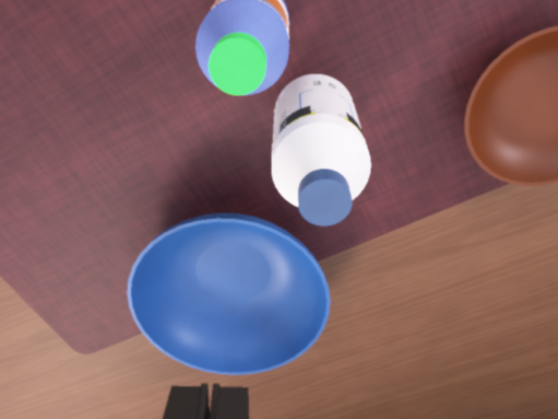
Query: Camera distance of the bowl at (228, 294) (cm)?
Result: 50.1 centimeters
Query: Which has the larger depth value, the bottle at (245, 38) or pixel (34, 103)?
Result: Pixel (34, 103)
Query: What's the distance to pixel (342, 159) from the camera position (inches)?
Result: 12.0 inches
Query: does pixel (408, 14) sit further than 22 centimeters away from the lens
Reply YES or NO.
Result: YES
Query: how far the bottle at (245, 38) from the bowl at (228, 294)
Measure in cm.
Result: 28.9 centimeters
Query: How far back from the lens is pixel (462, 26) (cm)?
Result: 37.7 centimeters
